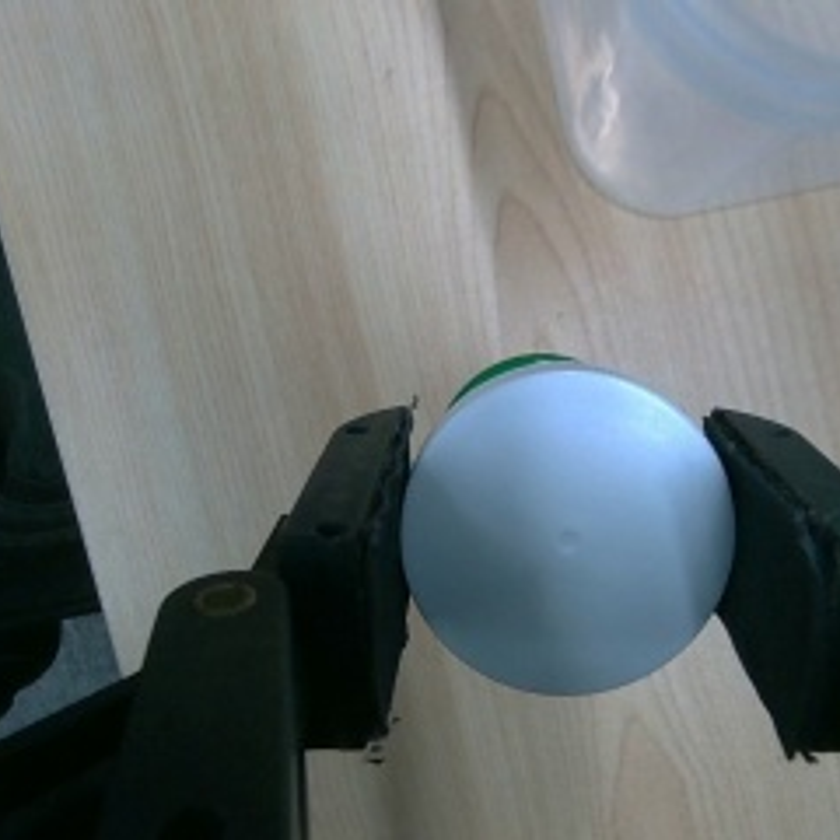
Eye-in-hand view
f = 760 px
Prompt: Please report the distance between the lens and the round container near x=568, y=526.
Response: 8.6 centimeters

Prompt: To grasp the round container near x=568, y=526, what opening width is needed?
Response: 3.8 centimeters

